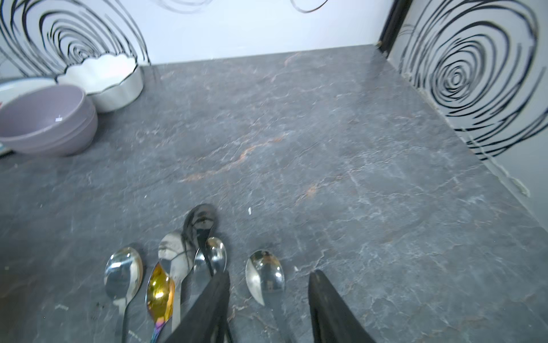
### Determine the axial distance between the fingertips and the steel spoon at x=160, y=288.
2.1 inches.

### my fingertips and the silver spoon at x=175, y=249: how far apart?
6.4 inches.

### Tell me whether the steel spoon at x=160, y=288 is left or right of the end effector.
Left.

